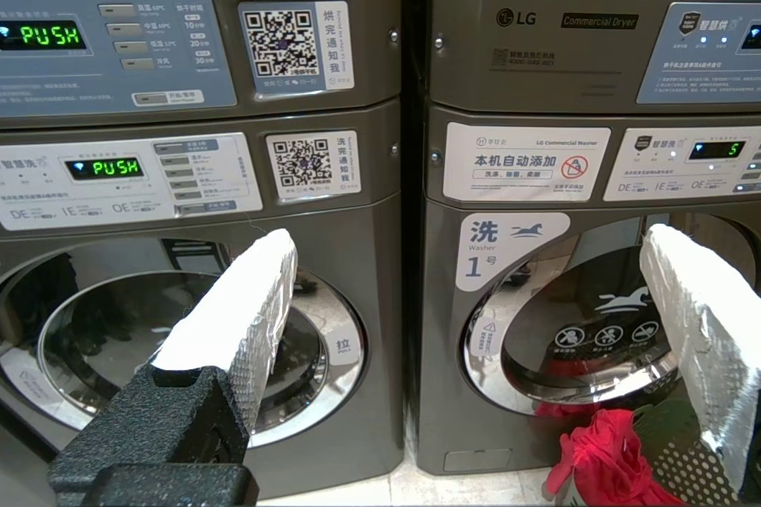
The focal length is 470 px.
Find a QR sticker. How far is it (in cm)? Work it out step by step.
Position in the image: (313, 156)
Opposite edges: (273, 168), (358, 159)
Size in pixels = √((358 - 273)² + (168 - 159)²) = 85 px
Actual size ≈ 9.8 cm
Depth = focal length · actual size / size in pixels = 470 · 9.8 / 85 = 54.2 cm
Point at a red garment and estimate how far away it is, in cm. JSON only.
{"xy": [607, 465], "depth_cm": 93.8}
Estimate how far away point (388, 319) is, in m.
0.782
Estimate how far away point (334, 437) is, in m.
0.985
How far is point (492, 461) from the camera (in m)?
1.132
